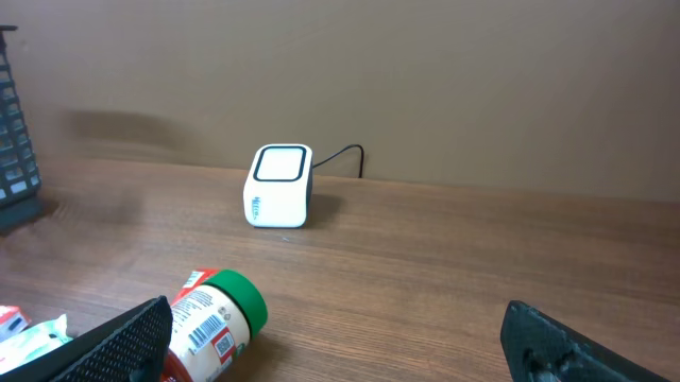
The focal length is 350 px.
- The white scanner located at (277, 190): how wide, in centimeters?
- It measures about 9.4 cm.
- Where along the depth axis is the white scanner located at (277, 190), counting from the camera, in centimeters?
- Looks like 47.7 cm.
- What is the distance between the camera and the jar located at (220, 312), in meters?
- The camera is 0.267 m from the jar located at (220, 312).
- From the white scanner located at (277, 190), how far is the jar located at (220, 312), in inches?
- Close to 9.1 in.
